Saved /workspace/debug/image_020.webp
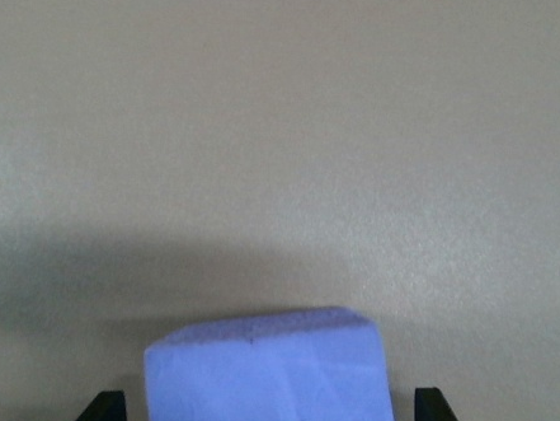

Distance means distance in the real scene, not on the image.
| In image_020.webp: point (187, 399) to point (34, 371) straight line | 4 inches |
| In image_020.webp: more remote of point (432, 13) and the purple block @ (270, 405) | Point (432, 13) |
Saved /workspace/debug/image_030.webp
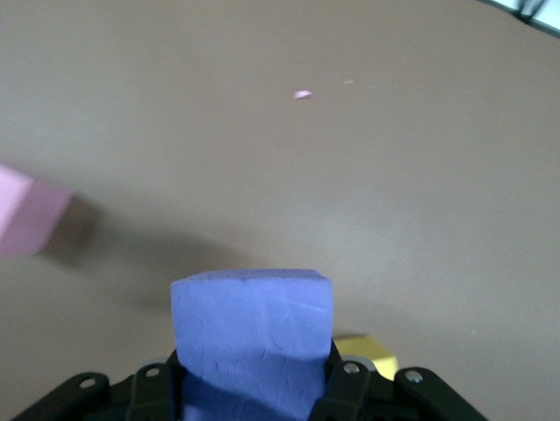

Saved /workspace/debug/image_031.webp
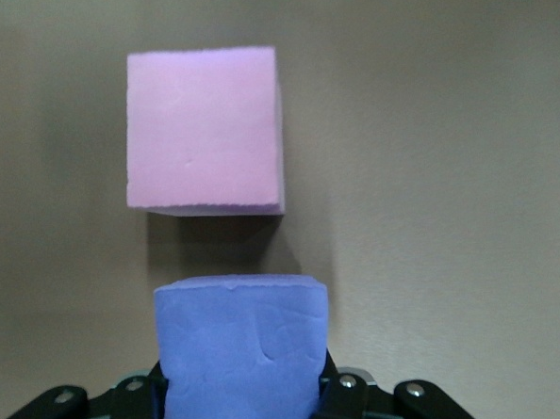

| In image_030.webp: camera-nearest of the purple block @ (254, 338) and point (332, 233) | The purple block @ (254, 338) |
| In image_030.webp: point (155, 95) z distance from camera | 12 inches |
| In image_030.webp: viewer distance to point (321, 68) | 12 inches |
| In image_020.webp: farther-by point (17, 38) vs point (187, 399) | 3 inches |
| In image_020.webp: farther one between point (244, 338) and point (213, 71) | Point (213, 71) |
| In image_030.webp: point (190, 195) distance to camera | 12 inches |
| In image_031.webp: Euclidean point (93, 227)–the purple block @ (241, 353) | 5 inches |
